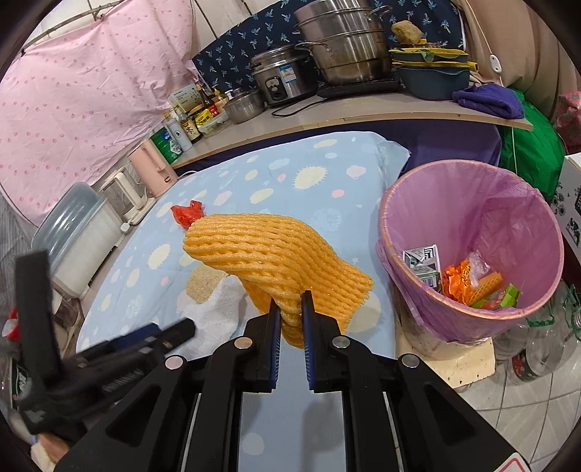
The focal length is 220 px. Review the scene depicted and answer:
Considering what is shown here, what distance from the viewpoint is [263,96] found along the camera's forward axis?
833mm

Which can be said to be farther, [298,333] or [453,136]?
[453,136]

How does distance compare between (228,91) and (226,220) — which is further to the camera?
(228,91)

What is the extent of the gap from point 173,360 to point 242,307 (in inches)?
7.64

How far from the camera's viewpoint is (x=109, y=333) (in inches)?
12.03

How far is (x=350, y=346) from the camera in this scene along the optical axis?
0.075m

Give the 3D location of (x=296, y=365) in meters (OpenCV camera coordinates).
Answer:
(0.004, 0.112, 0.188)

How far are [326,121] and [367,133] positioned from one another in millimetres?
113

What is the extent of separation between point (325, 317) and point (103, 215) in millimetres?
867

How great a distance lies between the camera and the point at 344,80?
1.891ft

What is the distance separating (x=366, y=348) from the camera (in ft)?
0.240

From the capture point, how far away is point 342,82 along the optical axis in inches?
23.07

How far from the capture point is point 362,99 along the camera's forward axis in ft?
1.790

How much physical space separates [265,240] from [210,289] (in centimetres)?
21.5

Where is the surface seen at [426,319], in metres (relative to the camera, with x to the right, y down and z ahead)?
(0.141, 0.079, 0.197)

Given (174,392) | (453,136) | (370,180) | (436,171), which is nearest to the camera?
(174,392)

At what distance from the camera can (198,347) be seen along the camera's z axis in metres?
0.231
